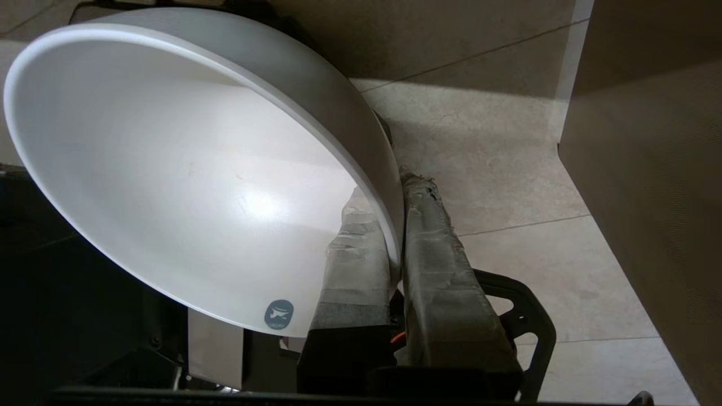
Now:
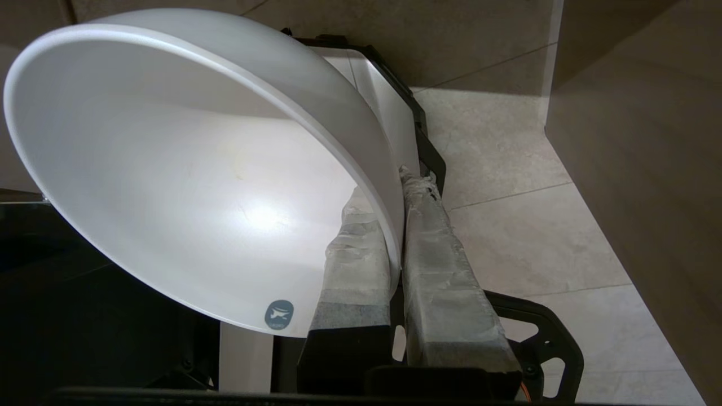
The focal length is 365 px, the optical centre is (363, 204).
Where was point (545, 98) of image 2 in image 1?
[560, 102]
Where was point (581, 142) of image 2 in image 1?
[644, 208]
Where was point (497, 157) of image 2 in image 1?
[488, 179]
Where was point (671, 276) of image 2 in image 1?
out of view
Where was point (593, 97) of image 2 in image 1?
[685, 135]
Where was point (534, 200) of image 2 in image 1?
[534, 235]
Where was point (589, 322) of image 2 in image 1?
[591, 375]
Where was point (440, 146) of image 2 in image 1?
[411, 161]
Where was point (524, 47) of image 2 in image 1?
[534, 26]
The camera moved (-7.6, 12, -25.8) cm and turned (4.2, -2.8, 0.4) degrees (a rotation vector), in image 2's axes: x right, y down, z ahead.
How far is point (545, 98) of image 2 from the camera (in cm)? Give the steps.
Match in image 1: (560, 102)
Lens distortion: small
With the camera's turn undone = (560, 102) rotated by (-4.2, 2.8, -0.4) degrees = (579, 126)
Shift in x = 579 − 545 = 34 px
Pixels from centre = 579 − 363 = 216 px
Depth = (focal length × move right − pixels from centre × move ahead) / shift = (365 × (-7.6) − 216 × (-25.8)) / 34 = (-2774 − (-5572.8)) / 34 = 2798.8 / 34 = 82.3 cm
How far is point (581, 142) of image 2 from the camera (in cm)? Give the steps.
Match in image 1: (644, 208)
Lens distortion: small
With the camera's turn undone = (644, 208) rotated by (-4.2, 2.8, -0.4) degrees = (675, 233)
Shift in x = 675 − 581 = 94 px
Pixels from centre = 675 − 363 = 312 px
Depth = (focal length × move right − pixels from centre × move ahead) / shift = (365 × (-7.6) − 312 × (-25.8)) / 94 = (-2774 − (-8049.6)) / 94 = 5275.6 / 94 = 56.1 cm
